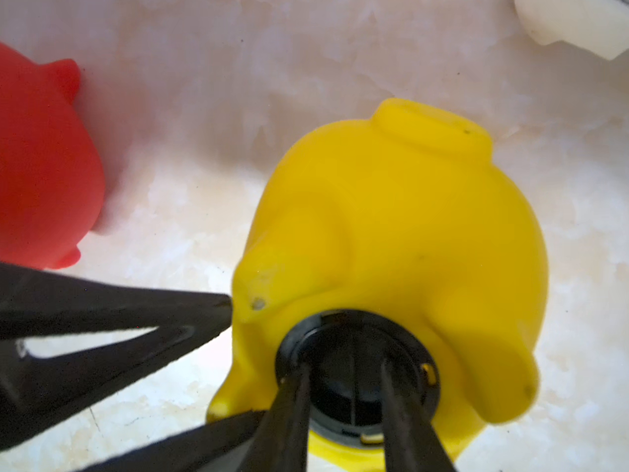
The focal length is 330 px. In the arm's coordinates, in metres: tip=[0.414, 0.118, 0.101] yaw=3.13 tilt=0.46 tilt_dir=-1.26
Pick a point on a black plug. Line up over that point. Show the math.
Black plug: pixel (359, 335)
Spot straight below the gripper: (346, 382)
Offset right in the image ≈ 0.004 m
Offset up in the image ≈ 0.015 m
Image right, in the arm's axes = (cos(yaw), sin(yaw)) = (cos(3.13), sin(3.13)) = (-1.000, 0.012)
Image up, in the arm's axes = (-sin(yaw), cos(yaw)) = (-0.012, -1.000)
Move = offset right · image right + offset up · image up = 0.004 · (-1.000, 0.012) + 0.015 · (-0.012, -1.000) = (-0.004, -0.015) m
New position = tip + move = (0.414, 0.118) + (-0.004, -0.015) = (0.410, 0.103) m
Distance to move = √((-0.004)² + (-0.015)²) = 0.016 m
Lined up already (within 0.02 m)? 0.016 < 0.02, so yes
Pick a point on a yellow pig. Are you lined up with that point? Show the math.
Yellow pig: pixel (394, 215)
Spot straight below the gripper: (346, 382)
Offset right in the image ≈ 0.012 m
Offset up in the image ≈ 0.046 m
Image right, in the arm's axes = (cos(yaw), sin(yaw)) = (cos(3.13), sin(3.13)) = (-1.000, 0.012)
Image up, in the arm's axes = (-sin(yaw), cos(yaw)) = (-0.012, -1.000)
Move = offset right · image right + offset up · image up = 0.012 · (-1.000, 0.012) + 0.046 · (-0.012, -1.000) = (-0.013, -0.046) m
New position = tip + move = (0.414, 0.118) + (-0.013, -0.046) = (0.401, 0.072) m
Distance to move = √((-0.013)² + (-0.046)²) = 0.048 m
Lined up (within 0.02 m)? 0.048 ≥ 0.02, so no
